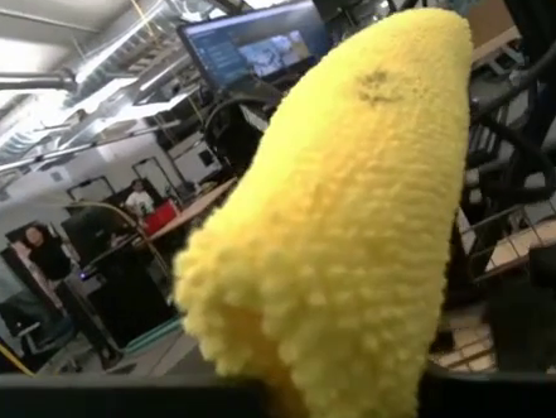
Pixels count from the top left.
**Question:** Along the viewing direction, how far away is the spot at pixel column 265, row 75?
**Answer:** The camera is 110.9 cm from the spot at pixel column 265, row 75.

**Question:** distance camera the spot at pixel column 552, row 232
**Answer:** About 60.6 cm from the camera.

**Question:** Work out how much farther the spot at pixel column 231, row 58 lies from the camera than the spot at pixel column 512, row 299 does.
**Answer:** Close to 84.6 cm.

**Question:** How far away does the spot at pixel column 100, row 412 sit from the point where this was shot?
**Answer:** Roughly 3.4 cm.

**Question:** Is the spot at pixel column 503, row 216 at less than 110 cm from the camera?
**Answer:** yep

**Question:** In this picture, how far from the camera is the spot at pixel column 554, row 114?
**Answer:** 48.3 cm or so.

